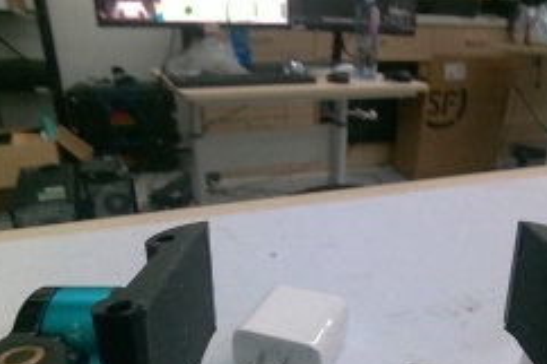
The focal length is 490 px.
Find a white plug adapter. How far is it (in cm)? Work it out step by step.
Pixel: (288, 340)
Edge pixels: (240, 326), (340, 346)
Size in pixels = sqrt((340 - 240)^2 + (346 - 326)^2) = 102 px
Actual size: about 5.2 cm
Depth = focal length * actual size / size in pixels = 490 * 5.2 / 102 = 25.0 cm
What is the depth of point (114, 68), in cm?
271.2
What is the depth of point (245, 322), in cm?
24.7
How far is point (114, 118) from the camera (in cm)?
256.4
